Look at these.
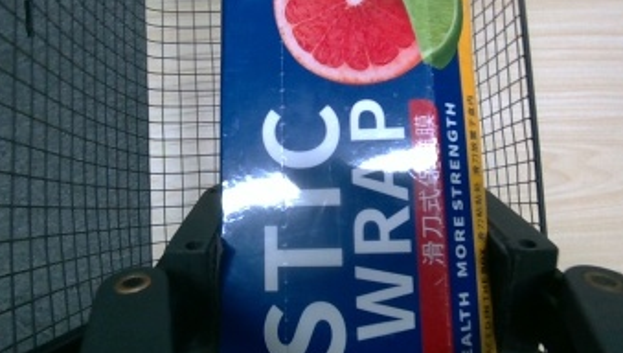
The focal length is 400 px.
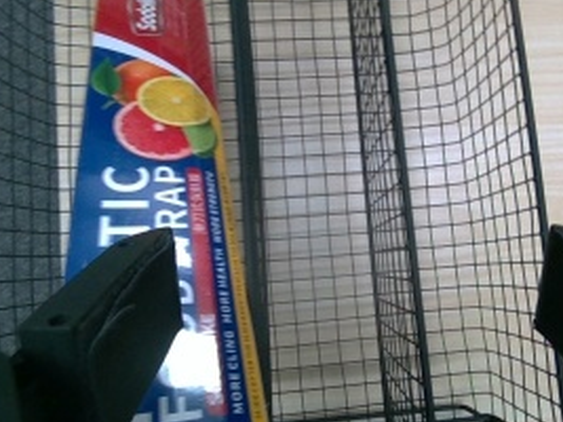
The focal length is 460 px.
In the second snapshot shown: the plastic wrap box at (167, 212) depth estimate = 0.15 m
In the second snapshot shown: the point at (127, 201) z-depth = 0.15 m
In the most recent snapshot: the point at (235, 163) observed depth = 0.32 m
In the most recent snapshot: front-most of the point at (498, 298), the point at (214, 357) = The point at (214, 357)
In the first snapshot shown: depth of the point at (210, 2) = 0.36 m
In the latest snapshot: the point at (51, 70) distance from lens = 0.33 m
